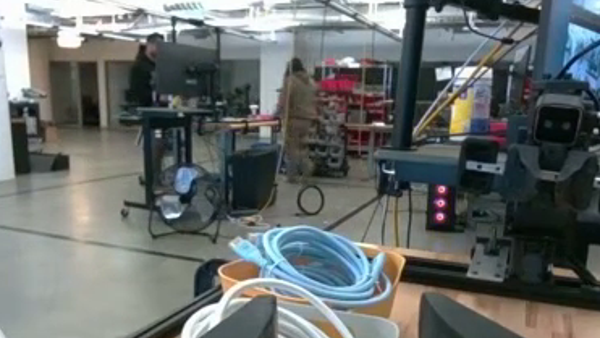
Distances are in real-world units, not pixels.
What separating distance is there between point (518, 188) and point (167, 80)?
372.4 cm

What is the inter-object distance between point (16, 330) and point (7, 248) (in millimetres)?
1498

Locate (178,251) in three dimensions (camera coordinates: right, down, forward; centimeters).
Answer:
(-90.1, 61.7, 385.8)

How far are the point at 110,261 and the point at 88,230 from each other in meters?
0.825

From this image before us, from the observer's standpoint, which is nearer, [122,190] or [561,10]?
[561,10]

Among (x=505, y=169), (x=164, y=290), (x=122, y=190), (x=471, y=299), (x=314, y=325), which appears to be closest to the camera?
(x=314, y=325)

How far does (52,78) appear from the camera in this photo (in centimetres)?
611.9

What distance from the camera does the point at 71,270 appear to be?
11.124 feet

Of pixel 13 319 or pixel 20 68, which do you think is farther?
pixel 20 68

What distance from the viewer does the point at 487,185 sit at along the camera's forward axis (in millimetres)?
598

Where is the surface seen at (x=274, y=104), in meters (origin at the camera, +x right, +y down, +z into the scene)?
(-0.267, -0.657, 5.532)

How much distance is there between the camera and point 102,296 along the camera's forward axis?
2972mm

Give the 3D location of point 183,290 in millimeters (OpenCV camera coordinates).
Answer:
(-710, 742, 3142)

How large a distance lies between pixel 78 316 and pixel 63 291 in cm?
39.6

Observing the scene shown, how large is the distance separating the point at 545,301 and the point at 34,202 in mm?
5190

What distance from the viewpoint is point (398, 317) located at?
63.4 cm

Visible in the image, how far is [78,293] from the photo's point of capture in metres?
3.017

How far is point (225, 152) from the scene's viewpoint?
4534 millimetres

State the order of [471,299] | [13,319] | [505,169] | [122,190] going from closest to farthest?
[505,169]
[471,299]
[13,319]
[122,190]

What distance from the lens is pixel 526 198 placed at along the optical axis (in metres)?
0.554

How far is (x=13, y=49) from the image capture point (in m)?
5.534

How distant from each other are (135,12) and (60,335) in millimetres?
3933

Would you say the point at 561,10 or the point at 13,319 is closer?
the point at 561,10
